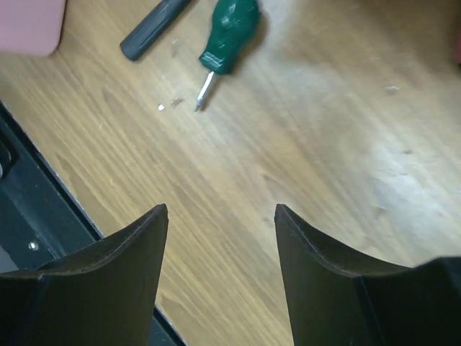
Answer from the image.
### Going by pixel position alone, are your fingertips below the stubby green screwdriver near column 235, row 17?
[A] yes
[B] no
A

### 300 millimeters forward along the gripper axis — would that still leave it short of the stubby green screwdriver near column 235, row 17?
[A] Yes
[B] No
B

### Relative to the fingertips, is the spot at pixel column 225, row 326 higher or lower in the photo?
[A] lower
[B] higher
A

